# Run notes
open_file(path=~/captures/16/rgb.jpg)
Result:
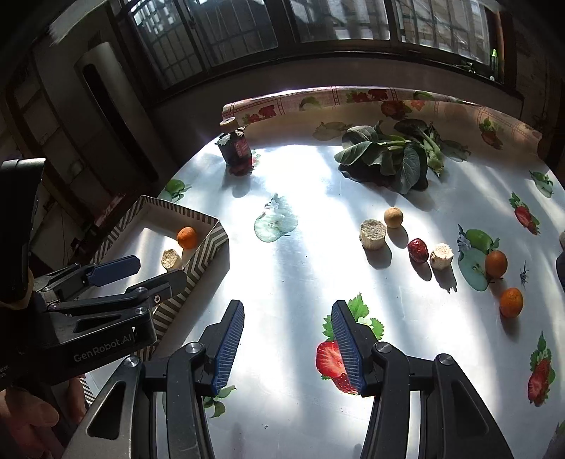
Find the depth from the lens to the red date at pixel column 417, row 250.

0.196m.

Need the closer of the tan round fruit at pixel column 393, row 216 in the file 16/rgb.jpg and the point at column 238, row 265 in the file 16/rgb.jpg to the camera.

The tan round fruit at pixel column 393, row 216 in the file 16/rgb.jpg.

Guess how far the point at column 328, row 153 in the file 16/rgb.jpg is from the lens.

0.355m.

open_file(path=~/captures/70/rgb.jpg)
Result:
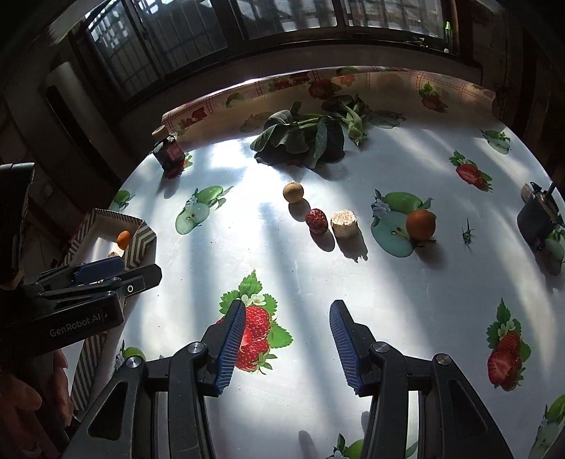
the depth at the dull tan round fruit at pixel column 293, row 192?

0.237m.

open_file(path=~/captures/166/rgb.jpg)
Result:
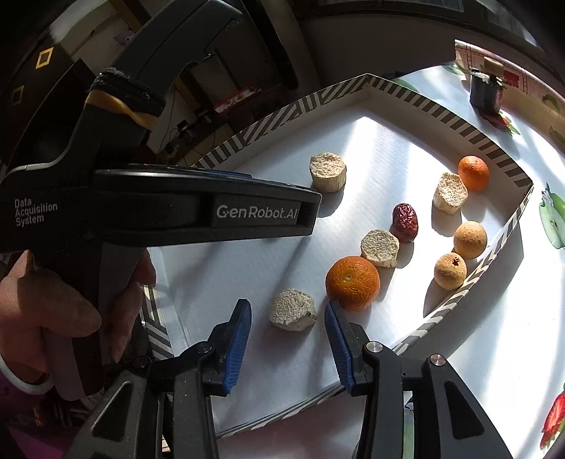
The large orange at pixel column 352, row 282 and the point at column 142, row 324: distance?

0.154m.

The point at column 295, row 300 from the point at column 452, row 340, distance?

0.110m.

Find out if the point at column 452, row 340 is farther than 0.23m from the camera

No.

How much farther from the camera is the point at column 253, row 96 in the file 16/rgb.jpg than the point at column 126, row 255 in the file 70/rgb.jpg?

0.880m.

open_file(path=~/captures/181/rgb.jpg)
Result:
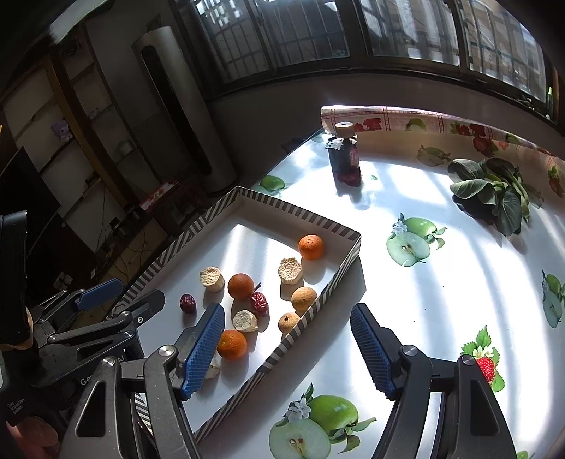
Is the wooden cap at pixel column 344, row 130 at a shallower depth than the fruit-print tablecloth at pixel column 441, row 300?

No.

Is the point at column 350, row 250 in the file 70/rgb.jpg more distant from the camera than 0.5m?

No.

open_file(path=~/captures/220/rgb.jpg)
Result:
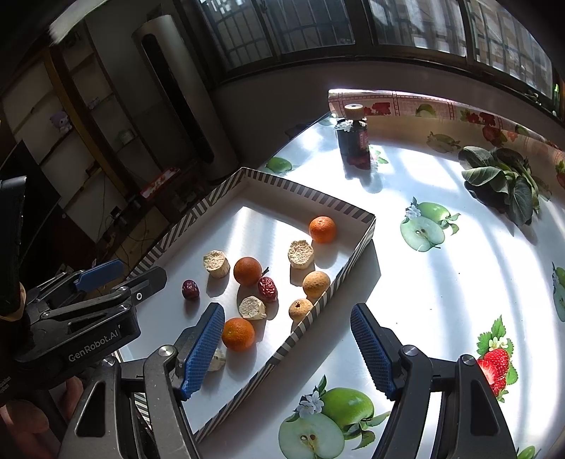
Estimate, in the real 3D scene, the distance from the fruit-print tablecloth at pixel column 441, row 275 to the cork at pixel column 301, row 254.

0.160m.

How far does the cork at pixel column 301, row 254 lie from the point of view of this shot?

0.234m.

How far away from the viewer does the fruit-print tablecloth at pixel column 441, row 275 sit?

0.190m.

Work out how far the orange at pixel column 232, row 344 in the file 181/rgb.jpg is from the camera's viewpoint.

0.199m.

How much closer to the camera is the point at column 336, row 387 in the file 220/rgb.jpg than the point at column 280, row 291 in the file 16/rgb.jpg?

0.067m.

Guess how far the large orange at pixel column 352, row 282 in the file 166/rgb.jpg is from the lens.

0.114m.

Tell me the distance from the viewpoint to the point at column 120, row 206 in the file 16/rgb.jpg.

1.131m.

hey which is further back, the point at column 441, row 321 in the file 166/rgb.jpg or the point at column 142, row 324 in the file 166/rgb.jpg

The point at column 142, row 324 in the file 166/rgb.jpg.

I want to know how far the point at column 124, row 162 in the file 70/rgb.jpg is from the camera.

1.435m.

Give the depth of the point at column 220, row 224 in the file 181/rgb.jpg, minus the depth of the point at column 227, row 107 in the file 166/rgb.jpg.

-0.727m.

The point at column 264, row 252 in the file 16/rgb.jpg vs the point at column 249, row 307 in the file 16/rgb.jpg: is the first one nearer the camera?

No.

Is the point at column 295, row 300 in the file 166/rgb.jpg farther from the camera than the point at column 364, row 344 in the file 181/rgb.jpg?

Yes.

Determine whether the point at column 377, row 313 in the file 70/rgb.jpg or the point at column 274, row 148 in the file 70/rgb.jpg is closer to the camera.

The point at column 377, row 313 in the file 70/rgb.jpg.

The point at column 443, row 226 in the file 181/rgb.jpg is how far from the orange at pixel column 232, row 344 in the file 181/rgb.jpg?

0.307m.

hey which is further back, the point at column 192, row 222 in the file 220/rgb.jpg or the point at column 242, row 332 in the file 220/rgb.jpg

The point at column 192, row 222 in the file 220/rgb.jpg.

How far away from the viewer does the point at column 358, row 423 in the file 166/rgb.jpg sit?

0.100m.

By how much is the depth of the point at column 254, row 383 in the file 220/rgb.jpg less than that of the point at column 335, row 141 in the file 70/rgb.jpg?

0.113m.

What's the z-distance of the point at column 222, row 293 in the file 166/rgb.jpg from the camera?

0.169m.

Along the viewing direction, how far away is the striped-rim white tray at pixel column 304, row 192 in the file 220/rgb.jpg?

0.274m.

